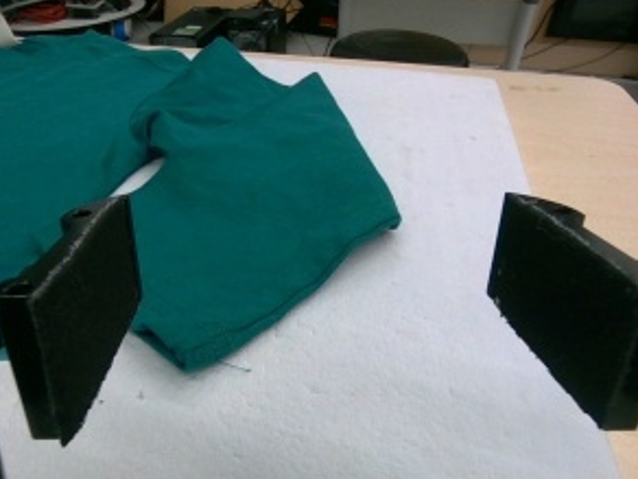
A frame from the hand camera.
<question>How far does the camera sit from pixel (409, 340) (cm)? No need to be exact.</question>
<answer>about 17 cm</answer>
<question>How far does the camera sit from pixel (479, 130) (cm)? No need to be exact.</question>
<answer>about 30 cm</answer>
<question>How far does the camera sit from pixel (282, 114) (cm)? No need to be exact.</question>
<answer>about 28 cm</answer>
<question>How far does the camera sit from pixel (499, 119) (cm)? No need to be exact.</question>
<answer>about 32 cm</answer>
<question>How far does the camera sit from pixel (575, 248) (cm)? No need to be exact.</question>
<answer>about 8 cm</answer>
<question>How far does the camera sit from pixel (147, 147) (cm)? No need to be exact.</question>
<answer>about 26 cm</answer>
